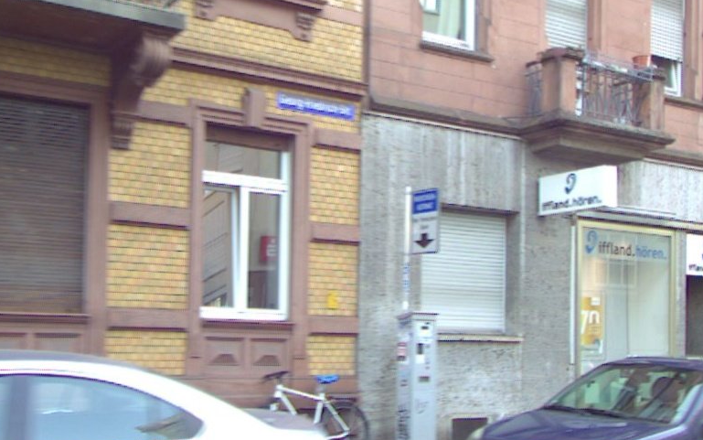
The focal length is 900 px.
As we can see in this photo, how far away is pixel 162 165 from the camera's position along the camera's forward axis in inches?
380

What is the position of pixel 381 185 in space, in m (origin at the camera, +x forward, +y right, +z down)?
(11.23, 0.33, -0.40)

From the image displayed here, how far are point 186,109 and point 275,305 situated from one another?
7.92 feet

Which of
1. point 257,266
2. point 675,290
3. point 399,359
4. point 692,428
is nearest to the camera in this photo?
point 692,428

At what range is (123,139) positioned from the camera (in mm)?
9389

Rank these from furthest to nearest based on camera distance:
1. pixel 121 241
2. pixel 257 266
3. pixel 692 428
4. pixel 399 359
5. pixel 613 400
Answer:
pixel 257 266
pixel 399 359
pixel 121 241
pixel 613 400
pixel 692 428

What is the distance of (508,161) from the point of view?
12.7 meters

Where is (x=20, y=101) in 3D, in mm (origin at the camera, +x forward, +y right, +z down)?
(8920, -3356, -1160)

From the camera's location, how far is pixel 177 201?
9.70m

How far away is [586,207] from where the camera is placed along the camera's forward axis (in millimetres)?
13536

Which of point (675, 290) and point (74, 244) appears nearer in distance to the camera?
point (74, 244)

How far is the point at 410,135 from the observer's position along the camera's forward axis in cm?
1169

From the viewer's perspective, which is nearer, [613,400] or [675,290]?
[613,400]

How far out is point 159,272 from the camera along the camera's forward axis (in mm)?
9474

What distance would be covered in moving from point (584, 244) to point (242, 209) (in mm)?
5025

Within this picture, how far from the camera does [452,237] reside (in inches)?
486

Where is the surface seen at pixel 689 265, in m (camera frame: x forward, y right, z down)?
(14.87, 5.21, 0.73)

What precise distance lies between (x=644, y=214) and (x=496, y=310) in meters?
3.09

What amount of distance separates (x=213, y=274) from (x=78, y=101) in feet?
14.3

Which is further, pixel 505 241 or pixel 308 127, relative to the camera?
pixel 505 241

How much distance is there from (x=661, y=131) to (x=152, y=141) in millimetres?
7472

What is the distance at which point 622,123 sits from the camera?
13013 mm

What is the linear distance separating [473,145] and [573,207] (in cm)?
201
